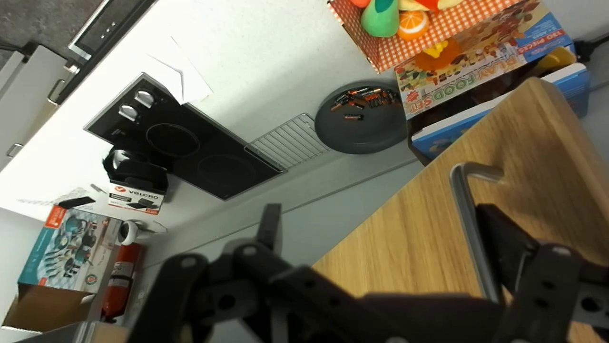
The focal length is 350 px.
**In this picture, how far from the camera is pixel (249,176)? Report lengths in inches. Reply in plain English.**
Measured from the camera, pixel (249,176) is 48.2 inches away.

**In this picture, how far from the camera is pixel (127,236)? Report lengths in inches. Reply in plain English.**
Measured from the camera, pixel (127,236) is 58.4 inches away.

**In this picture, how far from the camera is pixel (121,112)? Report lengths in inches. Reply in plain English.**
Measured from the camera, pixel (121,112) is 37.6 inches away.

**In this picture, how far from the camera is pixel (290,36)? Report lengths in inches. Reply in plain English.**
Measured from the camera, pixel (290,36) is 30.1 inches away.

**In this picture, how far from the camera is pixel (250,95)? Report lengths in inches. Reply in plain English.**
Measured from the camera, pixel (250,95) is 35.9 inches away.

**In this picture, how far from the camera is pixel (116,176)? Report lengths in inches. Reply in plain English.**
Measured from the camera, pixel (116,176) is 43.5 inches away.

